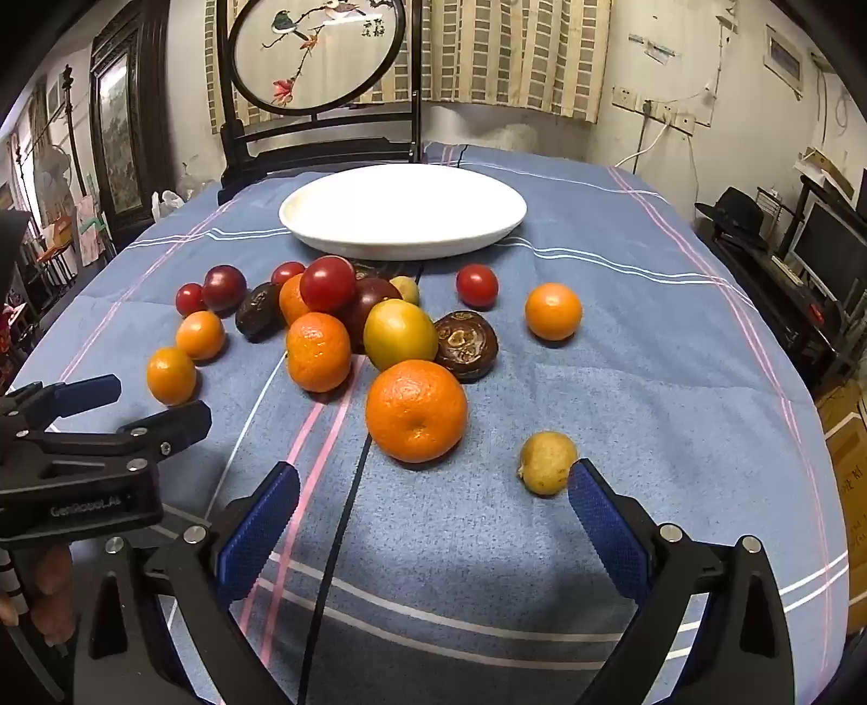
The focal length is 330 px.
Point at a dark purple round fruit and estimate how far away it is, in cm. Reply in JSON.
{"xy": [371, 289], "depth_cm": 18.7}
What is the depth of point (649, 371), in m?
0.192
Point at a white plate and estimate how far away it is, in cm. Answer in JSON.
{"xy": [383, 211], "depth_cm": 34.3}
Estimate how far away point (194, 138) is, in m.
0.969
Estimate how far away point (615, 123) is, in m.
0.791
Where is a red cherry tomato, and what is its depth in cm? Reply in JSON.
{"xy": [477, 284], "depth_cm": 22.3}
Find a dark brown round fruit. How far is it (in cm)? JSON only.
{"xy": [467, 351], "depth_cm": 18.0}
